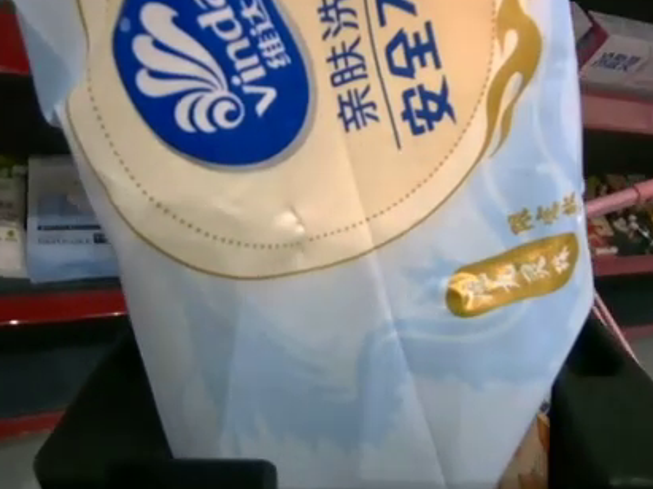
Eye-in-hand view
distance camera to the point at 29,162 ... 68 centimetres.
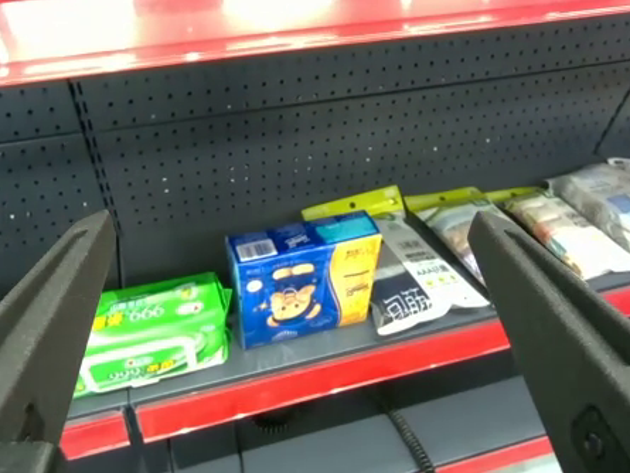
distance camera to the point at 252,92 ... 57 centimetres.
